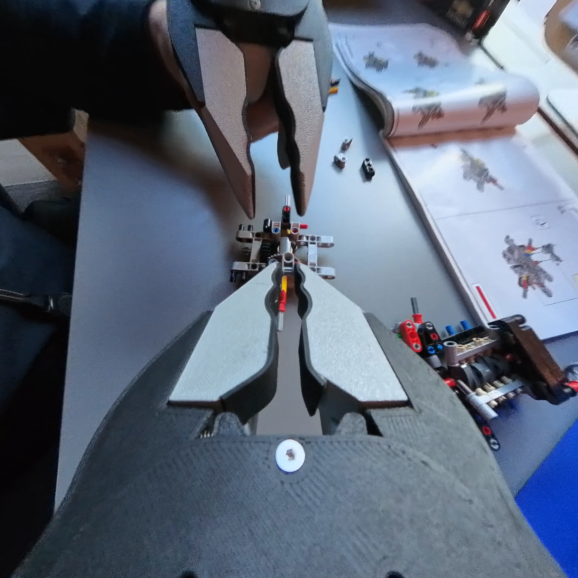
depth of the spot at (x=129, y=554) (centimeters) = 4
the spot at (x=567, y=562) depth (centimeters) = 12
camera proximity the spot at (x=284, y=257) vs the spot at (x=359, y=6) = spot at (x=284, y=257)
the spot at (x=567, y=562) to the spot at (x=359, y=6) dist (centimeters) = 70
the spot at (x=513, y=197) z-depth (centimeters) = 27
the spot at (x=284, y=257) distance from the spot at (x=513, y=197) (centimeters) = 29
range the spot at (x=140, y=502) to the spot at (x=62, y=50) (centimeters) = 35
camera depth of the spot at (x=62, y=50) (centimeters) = 22
